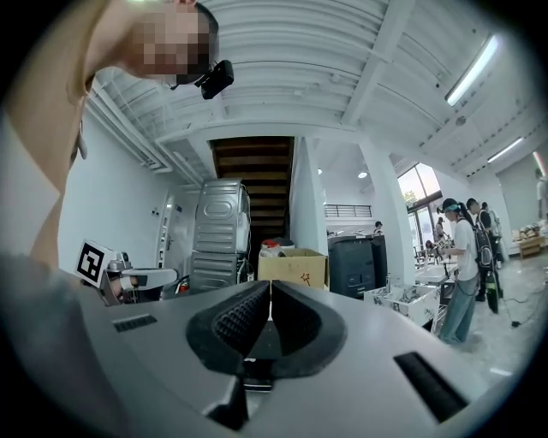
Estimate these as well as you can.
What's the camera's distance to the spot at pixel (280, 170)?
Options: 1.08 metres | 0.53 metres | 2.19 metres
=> 2.19 metres
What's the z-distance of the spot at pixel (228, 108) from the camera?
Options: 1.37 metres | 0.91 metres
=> 1.37 metres
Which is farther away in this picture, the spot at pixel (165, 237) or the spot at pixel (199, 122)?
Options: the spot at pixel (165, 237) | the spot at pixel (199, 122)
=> the spot at pixel (165, 237)
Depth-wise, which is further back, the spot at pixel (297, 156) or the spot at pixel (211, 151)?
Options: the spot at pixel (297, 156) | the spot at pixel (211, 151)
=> the spot at pixel (297, 156)
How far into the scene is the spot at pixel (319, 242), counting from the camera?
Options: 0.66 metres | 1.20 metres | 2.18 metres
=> 1.20 metres
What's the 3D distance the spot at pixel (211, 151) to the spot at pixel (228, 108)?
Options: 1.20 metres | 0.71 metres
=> 0.71 metres
